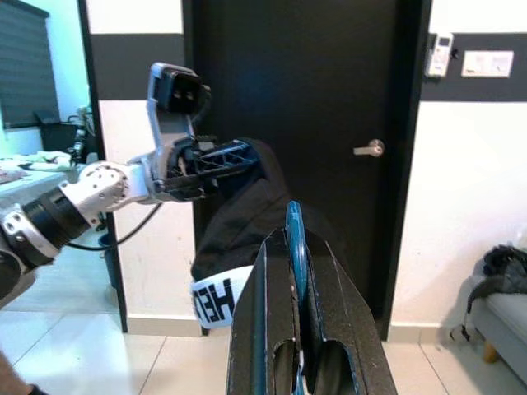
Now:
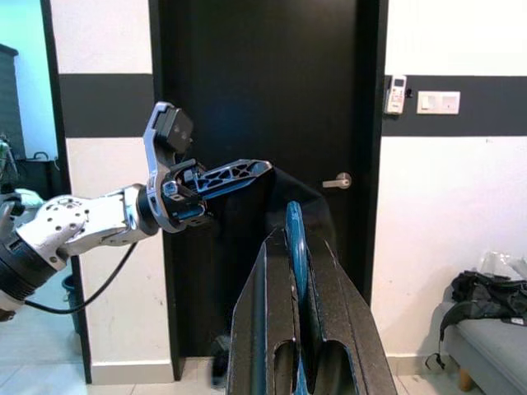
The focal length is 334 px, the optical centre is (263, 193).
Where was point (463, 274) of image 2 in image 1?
[497, 248]
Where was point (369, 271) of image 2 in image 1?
[397, 241]
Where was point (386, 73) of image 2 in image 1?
[430, 31]
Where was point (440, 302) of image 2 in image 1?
[470, 275]
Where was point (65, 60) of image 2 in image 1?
[97, 20]
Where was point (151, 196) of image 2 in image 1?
moved
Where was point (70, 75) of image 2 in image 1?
[102, 35]
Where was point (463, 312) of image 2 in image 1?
[494, 286]
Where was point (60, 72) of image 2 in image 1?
[92, 32]
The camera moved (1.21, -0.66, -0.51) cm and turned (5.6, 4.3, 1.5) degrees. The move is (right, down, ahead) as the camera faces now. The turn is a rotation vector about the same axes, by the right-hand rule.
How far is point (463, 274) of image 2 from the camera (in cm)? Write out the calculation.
In image 1: (497, 248)
Lens distortion: small
Corrected for the turn = (497, 248) rotated by (-5.6, -4.3, -1.5) degrees = (467, 273)
Disparity in x = 467 - 463 = 4 px, too small to triangulate
Depth ≈ 118.9 cm
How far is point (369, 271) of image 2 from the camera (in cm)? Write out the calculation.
In image 1: (397, 241)
Lens distortion: small
Corrected for the turn = (397, 241) rotated by (-5.6, -4.3, -1.5) degrees = (372, 270)
Disparity in x = 372 - 369 = 3 px, too small to triangulate
Depth ≈ 121.8 cm
